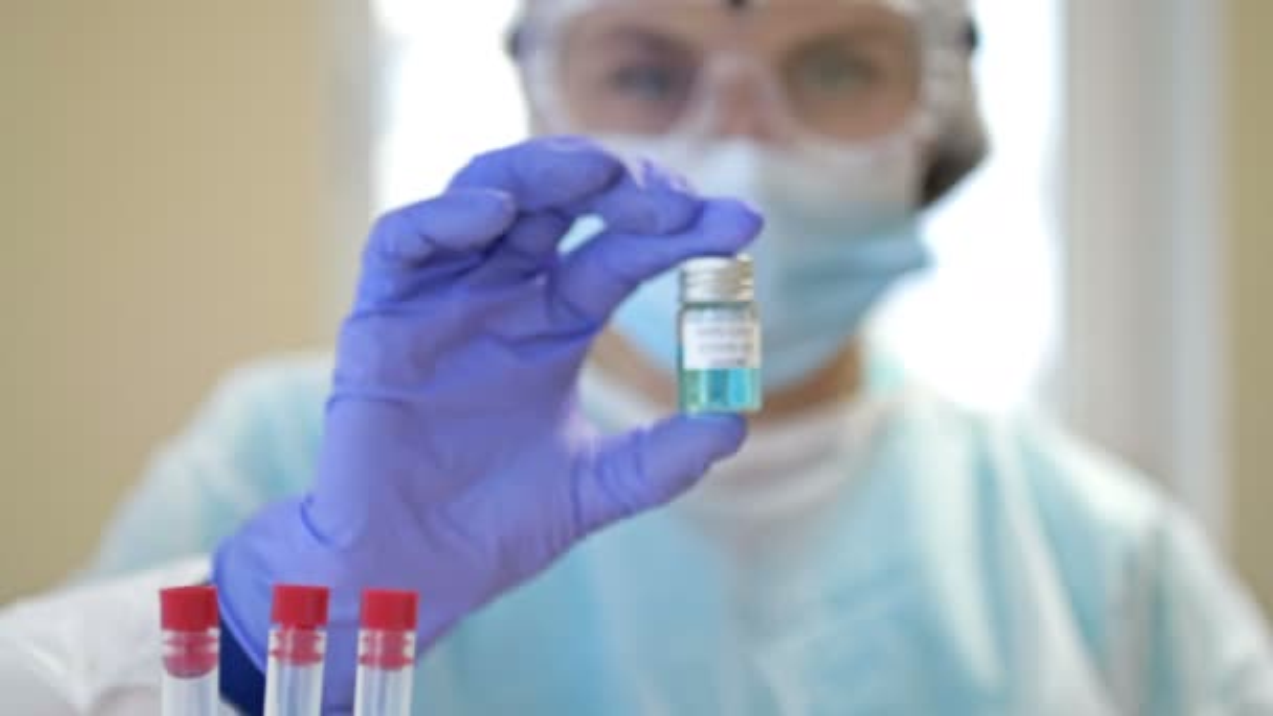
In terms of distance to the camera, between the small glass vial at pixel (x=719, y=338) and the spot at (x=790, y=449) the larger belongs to the spot at (x=790, y=449).
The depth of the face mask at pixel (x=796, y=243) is 0.835 meters.
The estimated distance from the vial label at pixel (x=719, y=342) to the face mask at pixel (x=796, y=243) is 0.232 meters.
